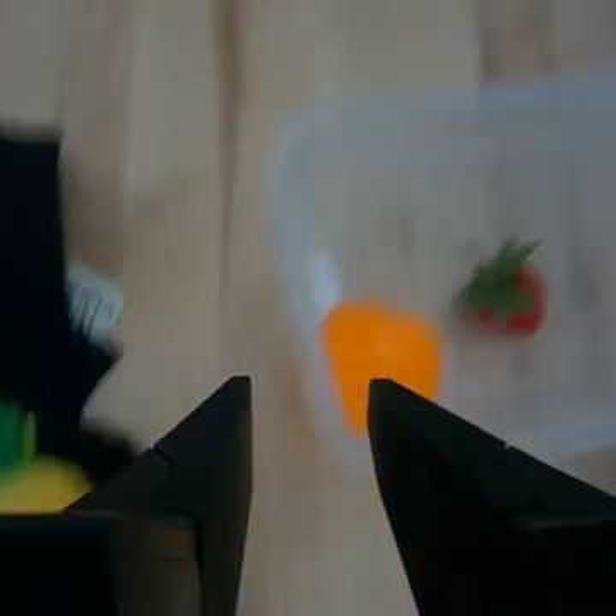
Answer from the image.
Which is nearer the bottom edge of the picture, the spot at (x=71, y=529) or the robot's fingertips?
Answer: The spot at (x=71, y=529) is closer to the bottom edge than the robot's fingertips.
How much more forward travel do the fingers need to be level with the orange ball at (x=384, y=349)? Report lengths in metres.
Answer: That'd be 0.092m.
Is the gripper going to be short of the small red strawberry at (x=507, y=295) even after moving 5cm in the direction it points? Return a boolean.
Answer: true
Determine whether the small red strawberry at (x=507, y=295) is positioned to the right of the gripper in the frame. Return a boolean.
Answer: true
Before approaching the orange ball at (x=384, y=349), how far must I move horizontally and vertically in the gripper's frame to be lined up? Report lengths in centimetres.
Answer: You'd move 3.4cm to the right and 2.7cm down.
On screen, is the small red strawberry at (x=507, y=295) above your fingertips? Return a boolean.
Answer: True.
